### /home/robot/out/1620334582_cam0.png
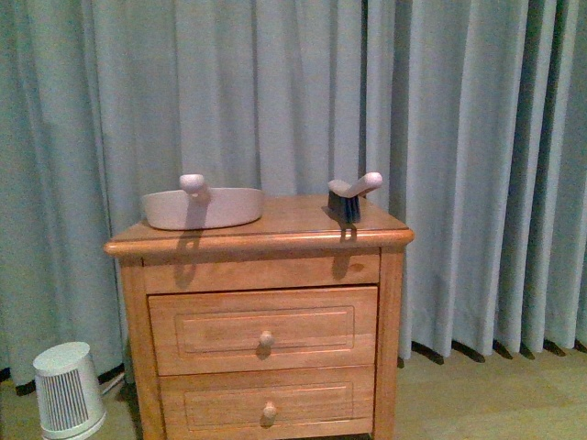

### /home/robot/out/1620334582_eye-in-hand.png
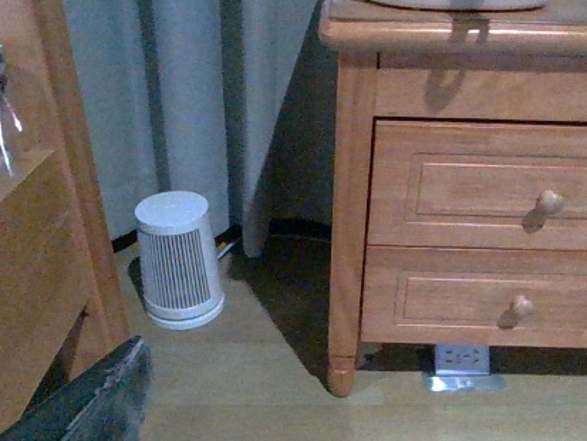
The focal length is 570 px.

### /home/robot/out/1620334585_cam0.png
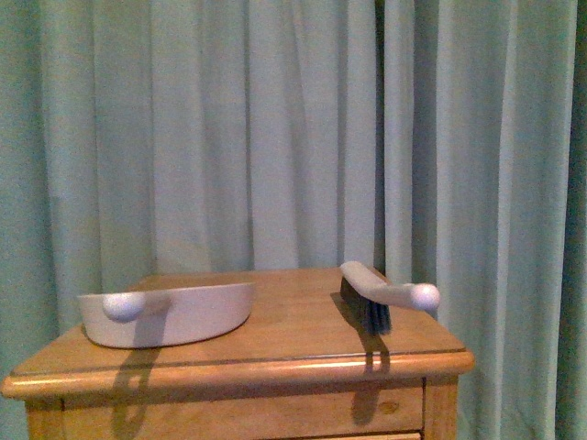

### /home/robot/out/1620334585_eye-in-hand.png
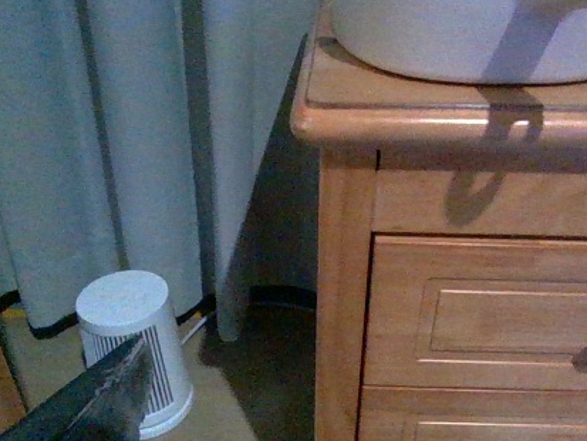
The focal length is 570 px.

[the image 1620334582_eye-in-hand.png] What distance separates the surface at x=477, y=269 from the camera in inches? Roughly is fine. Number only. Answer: 26
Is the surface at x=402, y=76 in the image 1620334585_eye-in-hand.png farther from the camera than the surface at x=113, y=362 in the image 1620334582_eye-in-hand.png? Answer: Yes
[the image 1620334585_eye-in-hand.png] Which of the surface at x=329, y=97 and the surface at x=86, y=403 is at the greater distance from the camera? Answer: surface at x=329, y=97
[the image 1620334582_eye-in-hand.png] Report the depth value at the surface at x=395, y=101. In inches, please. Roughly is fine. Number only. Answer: 22
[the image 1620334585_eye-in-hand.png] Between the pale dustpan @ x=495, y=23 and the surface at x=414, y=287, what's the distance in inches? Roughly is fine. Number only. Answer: 7
